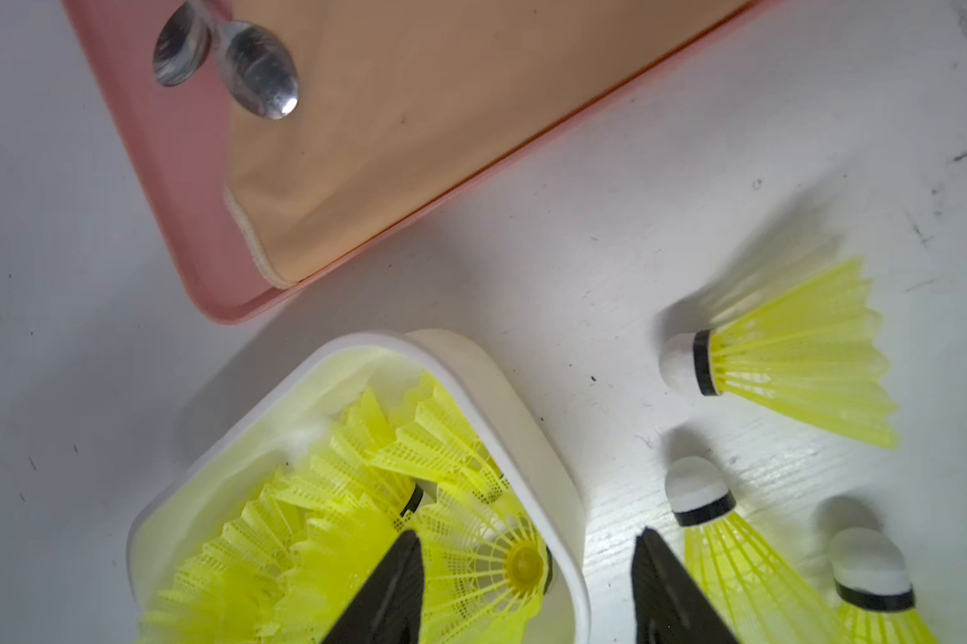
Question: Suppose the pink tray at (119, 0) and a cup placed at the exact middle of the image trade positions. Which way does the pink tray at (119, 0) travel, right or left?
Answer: Right

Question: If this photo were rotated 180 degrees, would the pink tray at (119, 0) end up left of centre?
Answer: No

